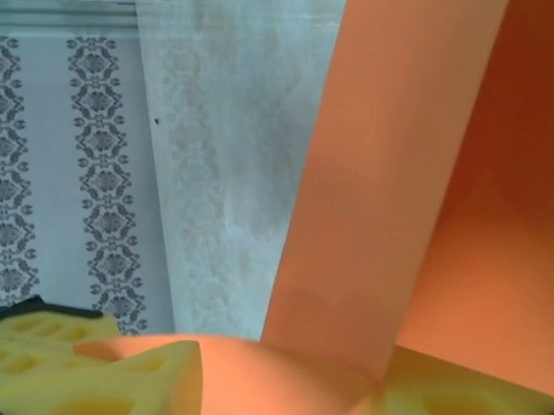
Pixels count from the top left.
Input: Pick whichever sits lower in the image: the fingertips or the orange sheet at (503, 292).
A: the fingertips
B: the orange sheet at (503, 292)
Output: A: the fingertips
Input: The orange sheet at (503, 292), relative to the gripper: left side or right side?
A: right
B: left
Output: A: right
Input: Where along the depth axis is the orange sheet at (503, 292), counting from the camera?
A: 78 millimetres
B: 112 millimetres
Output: B: 112 millimetres
